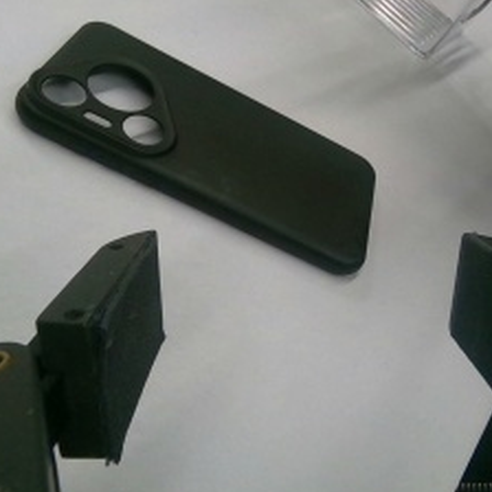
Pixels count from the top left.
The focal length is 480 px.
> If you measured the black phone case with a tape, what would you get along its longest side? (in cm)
About 16.0cm.
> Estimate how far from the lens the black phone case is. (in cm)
Looks like 21.9cm.
